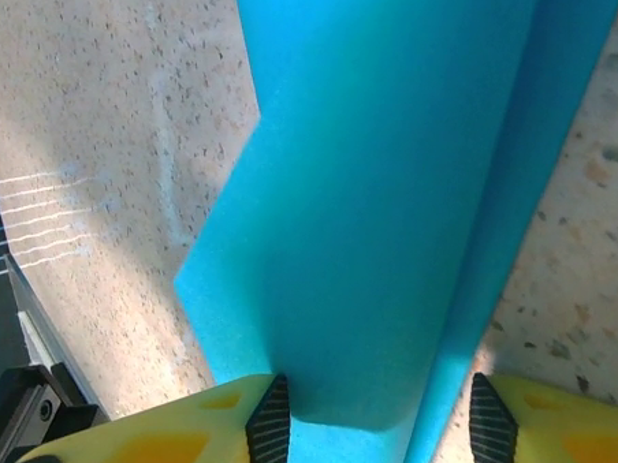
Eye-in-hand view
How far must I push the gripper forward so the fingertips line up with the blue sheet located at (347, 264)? 0.9 cm
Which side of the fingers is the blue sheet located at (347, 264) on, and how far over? 0.6 cm to the left
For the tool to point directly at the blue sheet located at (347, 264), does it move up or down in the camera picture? up
